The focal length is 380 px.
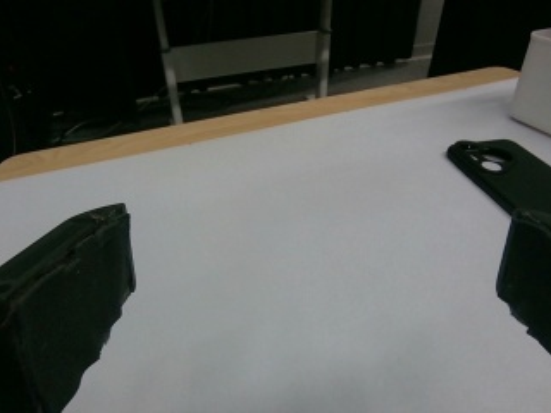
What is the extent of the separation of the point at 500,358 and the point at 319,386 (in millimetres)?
103

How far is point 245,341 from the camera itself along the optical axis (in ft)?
0.71

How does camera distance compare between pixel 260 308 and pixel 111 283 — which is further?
pixel 260 308

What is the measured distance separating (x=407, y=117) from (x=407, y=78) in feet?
7.08

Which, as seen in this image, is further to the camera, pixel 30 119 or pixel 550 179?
pixel 30 119

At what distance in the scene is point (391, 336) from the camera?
0.22m

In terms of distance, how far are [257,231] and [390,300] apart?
0.11 meters

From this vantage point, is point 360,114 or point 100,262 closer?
point 100,262

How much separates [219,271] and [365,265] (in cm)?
10.2

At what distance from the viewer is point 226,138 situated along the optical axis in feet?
1.35

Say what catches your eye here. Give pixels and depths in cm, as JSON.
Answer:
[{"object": "black phone case", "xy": [536, 184], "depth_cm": 31.8}]

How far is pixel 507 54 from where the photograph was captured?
121.3cm

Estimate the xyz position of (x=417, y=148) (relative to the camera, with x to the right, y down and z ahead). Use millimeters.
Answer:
(149, -61, 390)

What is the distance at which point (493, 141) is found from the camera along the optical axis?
0.38 m

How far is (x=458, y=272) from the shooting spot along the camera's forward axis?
0.25m

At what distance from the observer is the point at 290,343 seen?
21.3 centimetres

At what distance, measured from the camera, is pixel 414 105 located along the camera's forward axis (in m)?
0.48

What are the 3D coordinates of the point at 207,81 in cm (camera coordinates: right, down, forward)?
(-38.4, -70.6, 211.8)
